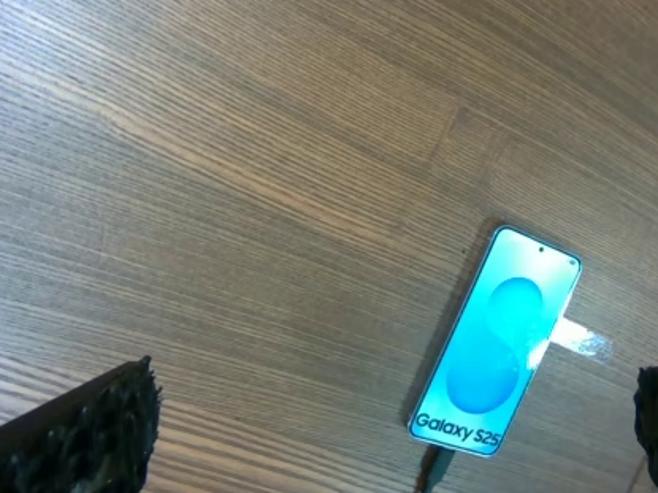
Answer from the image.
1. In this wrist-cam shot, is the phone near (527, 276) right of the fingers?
Yes.
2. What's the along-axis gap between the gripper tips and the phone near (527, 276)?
The forward offset of the phone near (527, 276) from the gripper's fingertips along the approach axis is 207 mm.
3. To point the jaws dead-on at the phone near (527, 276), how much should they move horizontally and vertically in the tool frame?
In the gripper frame, pointing the fingers straight at the phone near (527, 276) calls for a shift of 77 mm right and 110 mm down.
